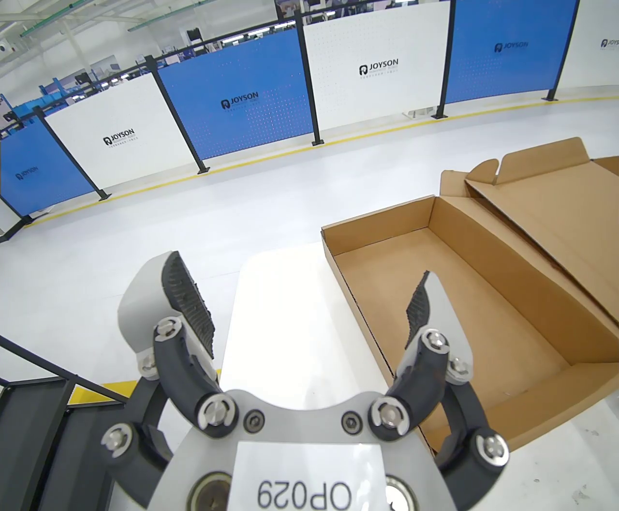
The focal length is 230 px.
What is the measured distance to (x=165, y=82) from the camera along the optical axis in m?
2.04

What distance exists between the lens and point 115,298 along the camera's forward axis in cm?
150.5

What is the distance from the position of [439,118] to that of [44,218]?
15.804ft

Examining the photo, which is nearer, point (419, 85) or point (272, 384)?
point (272, 384)

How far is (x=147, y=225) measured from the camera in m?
2.03

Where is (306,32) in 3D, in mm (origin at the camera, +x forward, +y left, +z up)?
(1867, -61, 1940)

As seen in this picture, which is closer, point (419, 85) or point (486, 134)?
point (486, 134)

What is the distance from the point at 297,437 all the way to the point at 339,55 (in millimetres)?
2750

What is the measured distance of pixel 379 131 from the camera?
2449 mm

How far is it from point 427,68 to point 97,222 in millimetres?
3630

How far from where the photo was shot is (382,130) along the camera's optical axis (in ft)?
8.06

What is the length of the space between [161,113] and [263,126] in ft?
3.33

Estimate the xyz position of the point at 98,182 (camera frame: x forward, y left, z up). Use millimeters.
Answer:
(2605, 2366, 912)

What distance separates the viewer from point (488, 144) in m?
1.90

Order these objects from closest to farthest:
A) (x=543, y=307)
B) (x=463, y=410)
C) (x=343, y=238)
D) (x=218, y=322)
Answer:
(x=463, y=410) < (x=543, y=307) < (x=343, y=238) < (x=218, y=322)

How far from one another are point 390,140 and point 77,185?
3554 millimetres

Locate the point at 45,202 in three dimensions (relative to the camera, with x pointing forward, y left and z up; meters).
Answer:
(2.669, 3.180, 0.715)

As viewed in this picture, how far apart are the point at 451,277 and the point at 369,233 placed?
0.477 feet

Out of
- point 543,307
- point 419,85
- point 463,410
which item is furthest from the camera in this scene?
point 419,85

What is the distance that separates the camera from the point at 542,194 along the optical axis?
1.221 ft

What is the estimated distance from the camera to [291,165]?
2285 mm

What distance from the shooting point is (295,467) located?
50 mm

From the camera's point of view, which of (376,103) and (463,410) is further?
(376,103)
